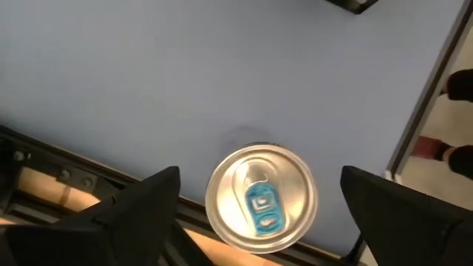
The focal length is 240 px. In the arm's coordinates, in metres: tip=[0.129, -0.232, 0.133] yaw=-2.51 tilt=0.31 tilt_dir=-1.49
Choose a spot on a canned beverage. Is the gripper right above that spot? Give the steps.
Canned beverage: at (260, 199)
Going straight down, the gripper lands at: (226, 142)
Offset right in the image ≈ 0.005 m
Offset up in the image ≈ -0.017 m
Image right, in the arm's axes = (cos(yaw), sin(yaw)) = (cos(-2.51), sin(-2.51)) = (-0.807, -0.590)
Image up, in the arm's axes = (-sin(yaw), cos(yaw)) = (0.590, -0.807)
Move = offset right · image right + offset up · image up = 0.005 · (-0.807, -0.590) + (-0.017) · (0.590, -0.807) = (-0.014, 0.011) m
Goal = tip + move = (0.129, -0.232) + (-0.014, 0.011) = (0.115, -0.221) m
Distance to move = √((-0.014)² + 0.011²) = 0.018 m
Lined up (within 0.02 m)? 0.018 < 0.02, so yes
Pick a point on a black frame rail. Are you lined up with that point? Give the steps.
Black frame rail: at (74, 177)
Going straight down, the gripper lands at: (226, 142)
Offset right in the image ≈ -0.142 m
Offset up in the image ≈ -0.028 m
Image right, in the arm's axes = (cos(yaw), sin(yaw)) = (cos(-2.51), sin(-2.51)) = (-0.807, -0.590)
Image up, in the arm's axes = (-sin(yaw), cos(yaw)) = (0.590, -0.807)
Move = offset right · image right + offset up · image up = -0.142 · (-0.807, -0.590) + (-0.028) · (0.590, -0.807) = (0.098, 0.106) m
Goal = tip + move = (0.129, -0.232) + (0.098, 0.106) = (0.227, -0.126) m
Distance to move = √(0.098² + 0.106²) = 0.144 m
Lined up (within 0.02 m)? 0.144 ≥ 0.02, so no
